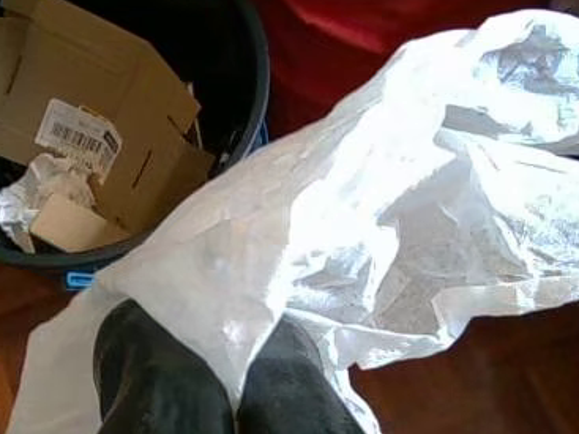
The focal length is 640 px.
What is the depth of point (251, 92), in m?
0.475
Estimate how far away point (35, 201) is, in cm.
61.4
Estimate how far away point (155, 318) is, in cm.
7.4
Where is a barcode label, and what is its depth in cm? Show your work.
Pixel: (76, 133)
Edge pixels: (44, 117), (115, 155)
Apparent size = sqrt((115 - 44)^2 + (155 - 117)^2) = 81 px
Actual size: about 7.6 cm
Depth = focal length * actual size / apparent size = 640 * 7.6 / 81 = 60.0 cm
